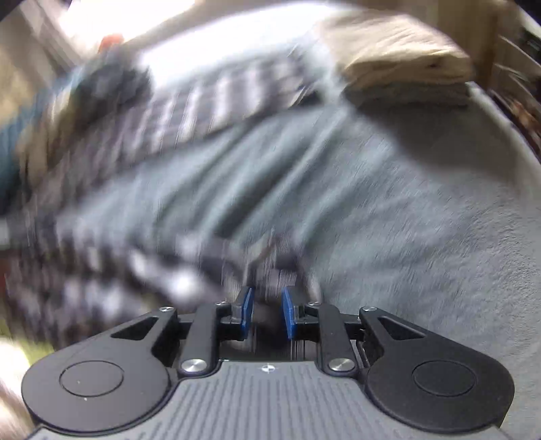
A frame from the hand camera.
Question: Is point (160, 327) more than 2 inches from where the picture was taken? Answer yes or no.
Answer: yes

Question: Can you tell how much farther the camera is from point (160, 27) than from point (457, 114)? No need to be exact.
Answer: 40 inches

Question: Let me check the distance from point (160, 27) to point (359, 62). No need to be exact.
Answer: 75 inches

Question: What's the distance from my viewpoint to point (166, 266)? No need to be exact.
Answer: 11 inches

Question: camera to point (240, 214) distance pls
No need to be exact.
Answer: 11 inches

Question: Depth to point (359, 62), please. No need to be exact.
Answer: 11 inches

Question: Point (126, 305) is how far from the camera? No need to be exact.
Answer: 10 inches

